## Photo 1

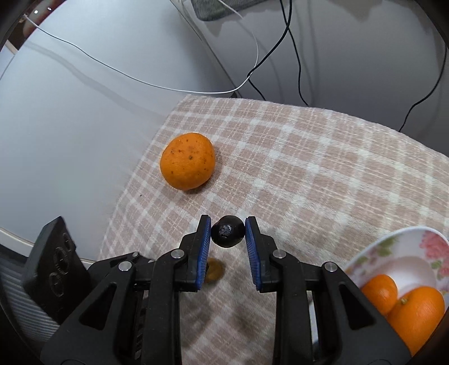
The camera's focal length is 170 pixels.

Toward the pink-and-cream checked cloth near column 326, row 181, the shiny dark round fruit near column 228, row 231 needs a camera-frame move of 99 millimetres right, 31 millimetres up and 43 millimetres forward.
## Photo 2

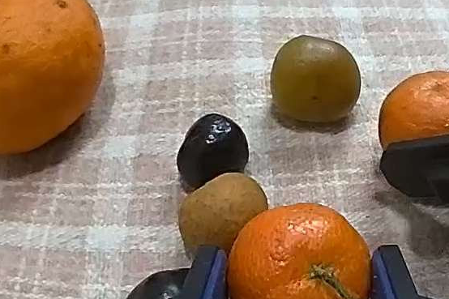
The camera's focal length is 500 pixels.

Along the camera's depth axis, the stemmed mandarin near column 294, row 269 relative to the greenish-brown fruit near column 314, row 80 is closer.
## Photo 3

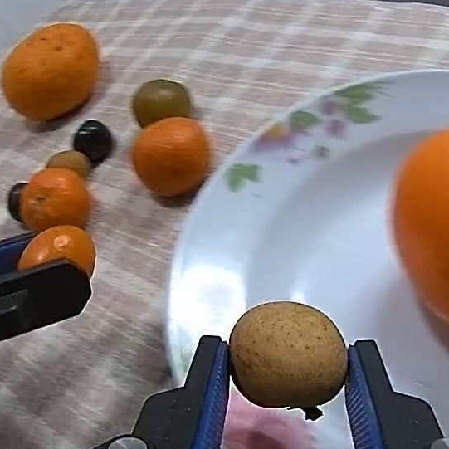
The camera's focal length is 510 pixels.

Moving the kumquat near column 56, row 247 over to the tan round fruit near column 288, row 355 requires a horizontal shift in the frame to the right.
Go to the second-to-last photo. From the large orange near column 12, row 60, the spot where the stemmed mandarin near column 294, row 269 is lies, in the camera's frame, 89 millimetres right, 53 millimetres down and 27 millimetres back.
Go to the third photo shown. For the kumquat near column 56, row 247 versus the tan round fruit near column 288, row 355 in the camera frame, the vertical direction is up.
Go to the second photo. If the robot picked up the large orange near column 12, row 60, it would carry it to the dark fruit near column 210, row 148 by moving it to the right in the frame.
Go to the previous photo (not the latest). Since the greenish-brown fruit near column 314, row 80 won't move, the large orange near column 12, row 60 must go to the right in the image to meet it.
